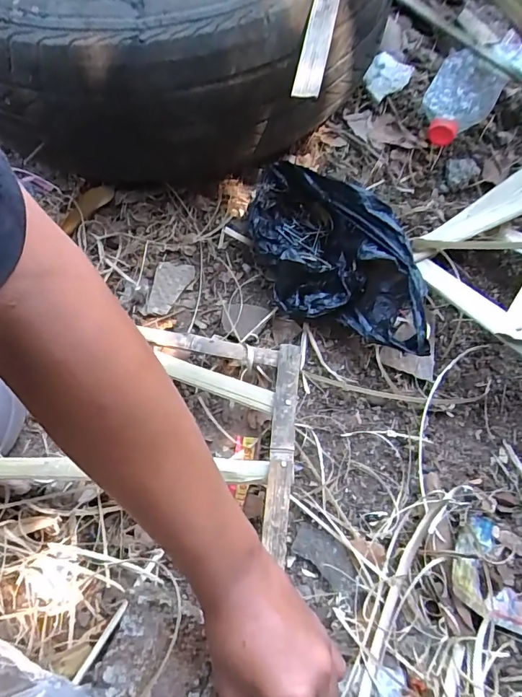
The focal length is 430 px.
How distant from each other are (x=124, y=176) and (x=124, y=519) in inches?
15.69

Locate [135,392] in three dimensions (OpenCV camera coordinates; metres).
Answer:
(-0.063, 0.022, 0.218)

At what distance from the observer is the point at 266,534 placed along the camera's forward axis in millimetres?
360

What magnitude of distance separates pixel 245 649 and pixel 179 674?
9.6 cm

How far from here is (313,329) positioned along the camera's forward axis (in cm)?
49.3

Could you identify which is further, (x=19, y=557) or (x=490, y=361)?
(x=490, y=361)

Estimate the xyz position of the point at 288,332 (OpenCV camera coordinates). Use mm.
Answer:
(30, -17, 486)

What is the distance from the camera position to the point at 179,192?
1.816 ft

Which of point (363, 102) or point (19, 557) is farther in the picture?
point (363, 102)

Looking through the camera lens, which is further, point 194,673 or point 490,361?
point 490,361

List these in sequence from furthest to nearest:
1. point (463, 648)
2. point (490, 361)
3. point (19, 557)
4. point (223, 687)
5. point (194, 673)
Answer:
point (490, 361) → point (19, 557) → point (463, 648) → point (194, 673) → point (223, 687)

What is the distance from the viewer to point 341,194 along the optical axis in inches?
19.27

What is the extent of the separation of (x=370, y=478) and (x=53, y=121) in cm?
49.4

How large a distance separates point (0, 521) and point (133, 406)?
30.6cm

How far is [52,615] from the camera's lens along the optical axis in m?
0.389

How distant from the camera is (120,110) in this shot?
415 millimetres

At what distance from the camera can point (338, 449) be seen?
43.9 cm

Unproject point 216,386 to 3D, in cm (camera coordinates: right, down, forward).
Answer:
(-4.4, 3.8, 43.1)

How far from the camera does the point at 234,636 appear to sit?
0.268 meters

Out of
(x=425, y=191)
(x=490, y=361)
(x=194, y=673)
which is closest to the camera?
(x=194, y=673)

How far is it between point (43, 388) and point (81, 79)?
32.6 centimetres

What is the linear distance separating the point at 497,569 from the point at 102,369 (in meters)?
0.389

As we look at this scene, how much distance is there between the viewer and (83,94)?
399 mm
